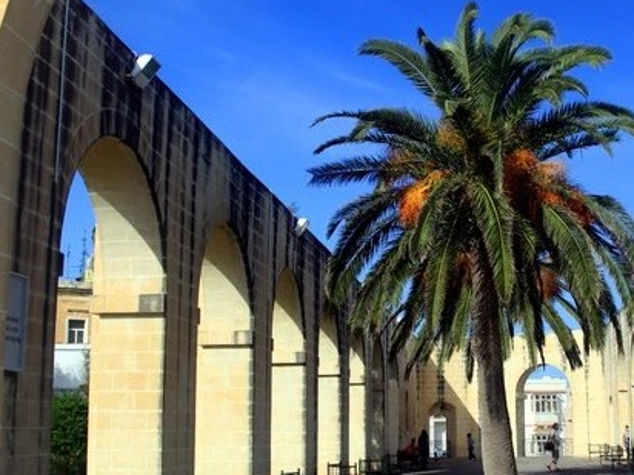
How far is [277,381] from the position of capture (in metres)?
20.5

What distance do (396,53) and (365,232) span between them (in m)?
2.68

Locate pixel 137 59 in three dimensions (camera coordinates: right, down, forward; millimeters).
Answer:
(-2229, -2240, 12370)

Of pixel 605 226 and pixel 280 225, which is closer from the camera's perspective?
pixel 605 226

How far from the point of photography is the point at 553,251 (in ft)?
43.8

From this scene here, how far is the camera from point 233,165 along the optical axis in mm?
16398

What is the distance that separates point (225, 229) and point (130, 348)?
3.72 meters

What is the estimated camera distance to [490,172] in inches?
518

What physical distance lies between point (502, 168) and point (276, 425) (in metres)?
9.77

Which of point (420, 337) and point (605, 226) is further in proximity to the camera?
point (420, 337)

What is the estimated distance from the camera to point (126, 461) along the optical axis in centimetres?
1255

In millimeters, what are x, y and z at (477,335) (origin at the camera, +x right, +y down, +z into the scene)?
(2334, 1429, 13666)

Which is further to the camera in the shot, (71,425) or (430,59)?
(71,425)

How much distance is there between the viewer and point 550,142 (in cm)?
1337

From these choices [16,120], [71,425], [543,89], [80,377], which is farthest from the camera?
[80,377]

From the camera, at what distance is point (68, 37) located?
34.9 feet

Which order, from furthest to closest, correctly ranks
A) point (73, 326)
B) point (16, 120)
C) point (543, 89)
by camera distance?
point (73, 326) > point (543, 89) > point (16, 120)

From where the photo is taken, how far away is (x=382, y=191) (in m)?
14.3

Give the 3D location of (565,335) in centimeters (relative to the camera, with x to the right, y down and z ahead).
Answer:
(418, 166, 1569)

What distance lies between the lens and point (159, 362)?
12.7 metres

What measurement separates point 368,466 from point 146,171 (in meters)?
15.7

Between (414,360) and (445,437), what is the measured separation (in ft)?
84.8

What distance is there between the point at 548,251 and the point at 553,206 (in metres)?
1.36
